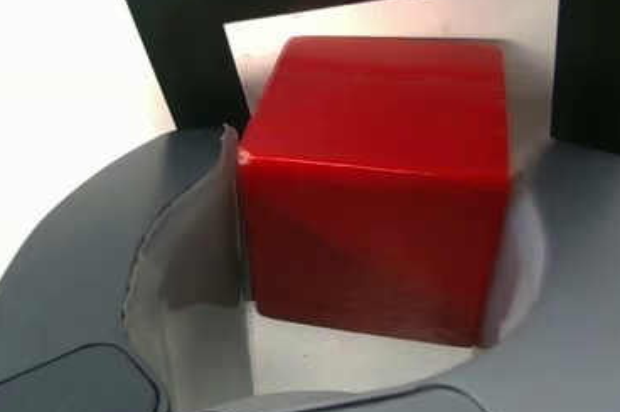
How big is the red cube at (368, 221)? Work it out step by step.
Actual size ≈ 5.4 cm
Edge pixels: (356, 330), (389, 40)
Apparent size = sqrt((389 - 356)^2 + (330 - 40)^2) = 292 px
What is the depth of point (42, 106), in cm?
15.4
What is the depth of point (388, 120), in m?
0.104
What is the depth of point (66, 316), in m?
0.080
